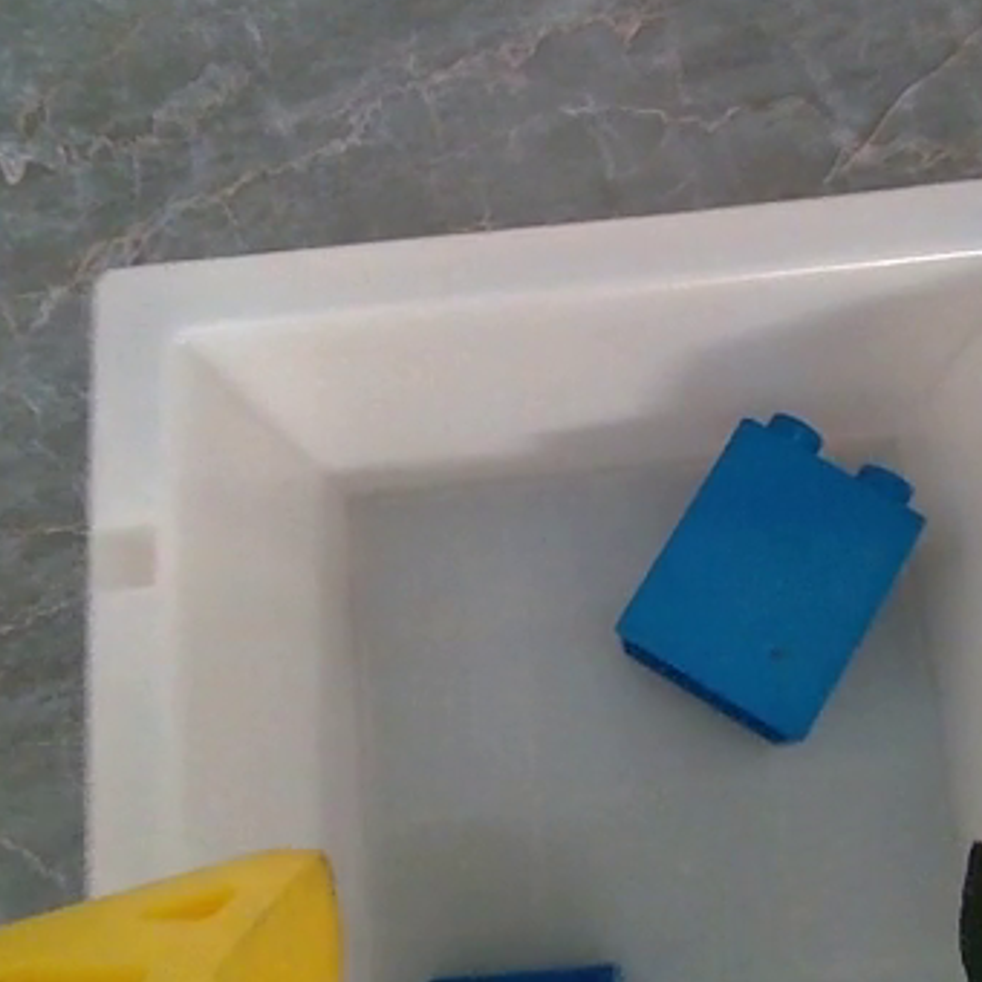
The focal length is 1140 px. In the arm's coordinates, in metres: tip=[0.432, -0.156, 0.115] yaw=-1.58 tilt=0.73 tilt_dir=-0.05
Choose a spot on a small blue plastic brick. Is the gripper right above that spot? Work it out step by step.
Small blue plastic brick: pixel (763, 593)
Going straight down, the gripper lands at: (625, 852)
Gap right in the image ≈ 0.021 m
Gap up in the image ≈ 0.037 m
Image right, in the arm's axes = (cos(yaw), sin(yaw)) = (cos(-1.58), sin(-1.58)) = (-0.009, -1.000)
Image up, in the arm's axes = (-sin(yaw), cos(yaw)) = (1.000, -0.009)
Move = gap right × image right + gap up × image up = 0.021 × (-0.009, -1.000) + 0.037 × (1.000, -0.009) = (0.037, -0.021) m
Target = tip + move = (0.432, -0.156) + (0.037, -0.021) = (0.469, -0.177) m
Length of the move = √(0.037² + (-0.021)²) = 0.043 m
Lined up (within 0.02 m)? 0.043 ≥ 0.02, so no
